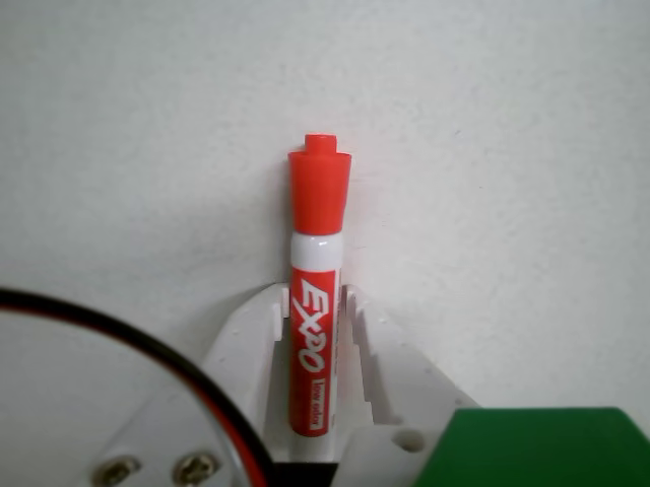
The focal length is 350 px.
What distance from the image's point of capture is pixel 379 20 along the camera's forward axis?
115 millimetres

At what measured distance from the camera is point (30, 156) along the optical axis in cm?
12.8

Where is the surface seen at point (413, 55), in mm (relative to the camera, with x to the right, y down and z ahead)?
(30, -64, 118)

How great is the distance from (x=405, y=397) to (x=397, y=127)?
3.51 inches

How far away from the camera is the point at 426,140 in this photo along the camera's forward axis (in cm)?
12.7

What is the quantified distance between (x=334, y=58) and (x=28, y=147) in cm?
11.4

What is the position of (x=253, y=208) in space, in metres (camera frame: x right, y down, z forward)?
(-0.027, -0.015, 0.134)

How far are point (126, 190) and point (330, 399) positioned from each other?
11.4 centimetres

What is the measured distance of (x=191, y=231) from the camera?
0.137m

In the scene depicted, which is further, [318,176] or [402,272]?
[402,272]

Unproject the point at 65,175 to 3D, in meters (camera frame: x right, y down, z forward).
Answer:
(-0.095, -0.027, 0.130)

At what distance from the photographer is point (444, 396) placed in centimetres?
8.4

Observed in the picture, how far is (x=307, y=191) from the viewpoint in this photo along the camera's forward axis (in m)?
0.114

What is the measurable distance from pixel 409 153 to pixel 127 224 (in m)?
0.110

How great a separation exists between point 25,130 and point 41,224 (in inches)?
1.39

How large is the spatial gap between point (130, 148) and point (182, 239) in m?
0.037

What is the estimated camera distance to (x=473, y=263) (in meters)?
0.143

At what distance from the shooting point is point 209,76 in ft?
0.391

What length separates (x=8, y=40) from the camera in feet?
0.376
